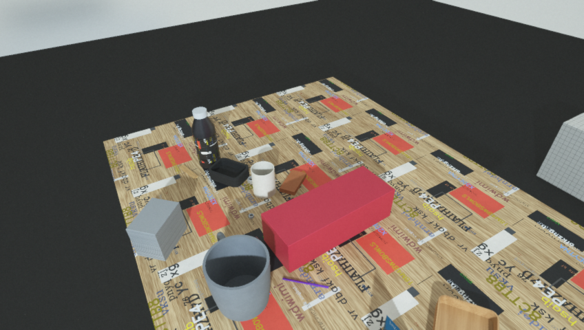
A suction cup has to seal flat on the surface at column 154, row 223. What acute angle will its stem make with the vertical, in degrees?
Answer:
0 degrees.
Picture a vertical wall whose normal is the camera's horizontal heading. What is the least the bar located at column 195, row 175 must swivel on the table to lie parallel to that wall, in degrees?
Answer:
45 degrees.
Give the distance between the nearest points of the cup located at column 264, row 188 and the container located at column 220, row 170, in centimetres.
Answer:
3.3 cm.
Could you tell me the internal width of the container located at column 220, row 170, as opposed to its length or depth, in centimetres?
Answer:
4.6 cm.
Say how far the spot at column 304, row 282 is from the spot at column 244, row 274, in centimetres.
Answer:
9.9 cm.
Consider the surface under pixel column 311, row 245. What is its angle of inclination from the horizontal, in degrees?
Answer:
90 degrees.
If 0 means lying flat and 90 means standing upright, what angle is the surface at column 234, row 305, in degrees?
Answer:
86 degrees.
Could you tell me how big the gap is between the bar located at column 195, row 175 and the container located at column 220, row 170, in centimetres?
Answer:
2.7 cm.
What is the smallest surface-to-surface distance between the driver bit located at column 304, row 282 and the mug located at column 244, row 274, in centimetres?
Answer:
2.6 cm.
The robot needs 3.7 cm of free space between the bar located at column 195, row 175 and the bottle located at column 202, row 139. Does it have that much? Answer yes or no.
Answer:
No.
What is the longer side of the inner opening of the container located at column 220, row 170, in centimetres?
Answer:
6.9 cm.
